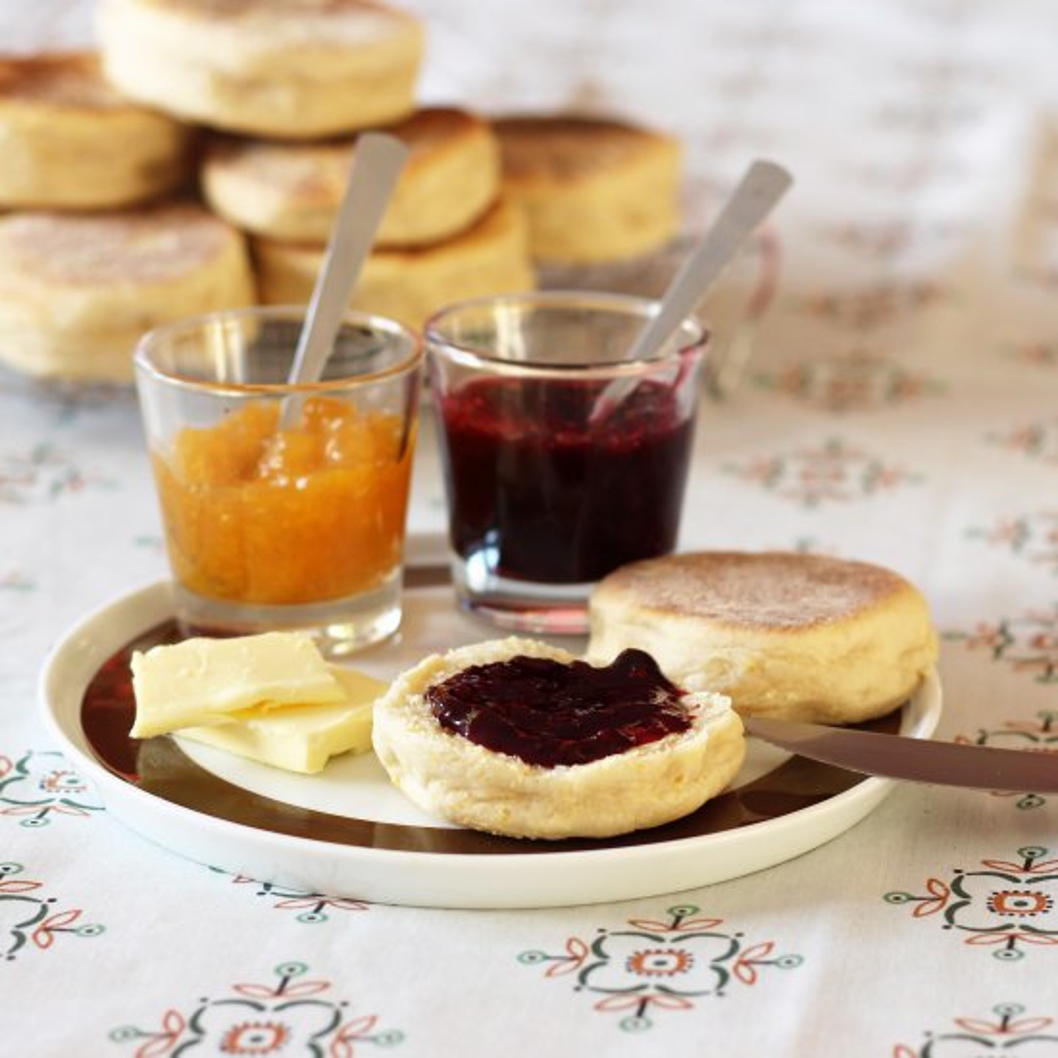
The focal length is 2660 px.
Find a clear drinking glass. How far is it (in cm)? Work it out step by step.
Location: (281, 474)
Opposite edges: (254, 308), (331, 654)
Span in the image = √((331 − 254)² + (654 − 308)²) = 354 px
Real span ≈ 8.5 cm
Depth = focal length × real span ÷ span in the image = 2660 × 8.5 ÷ 354 = 63.9 cm
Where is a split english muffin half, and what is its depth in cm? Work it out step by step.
Location: (772, 629)
Opposite edges: (591, 606), (933, 653)
Span in the image = √((933 − 591)² + (653 − 606)²) = 345 px
Real span ≈ 7.8 cm
Depth = focal length × real span ÷ span in the image = 2660 × 7.8 ÷ 345 = 60.1 cm
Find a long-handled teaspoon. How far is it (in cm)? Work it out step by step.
Location: (347, 256)
Opposite edges: (285, 426), (385, 137)
Span in the image = √((385 − 285)² + (426 − 137)²) = 306 px
Real span ≈ 7.8 cm
Depth = focal length × real span ÷ span in the image = 2660 × 7.8 ÷ 306 = 67.8 cm
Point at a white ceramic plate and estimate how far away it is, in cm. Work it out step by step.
Location: (395, 831)
Opposite edges: (64, 747), (872, 808)
Span in the image = √((872 − 64)² + (808 − 747)²) = 810 px
Real span ≈ 17.0 cm
Depth = focal length × real span ÷ span in the image = 2660 × 17.0 ÷ 810 = 55.8 cm
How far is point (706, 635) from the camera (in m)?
0.590
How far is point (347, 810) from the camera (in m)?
0.562
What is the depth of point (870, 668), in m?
0.596
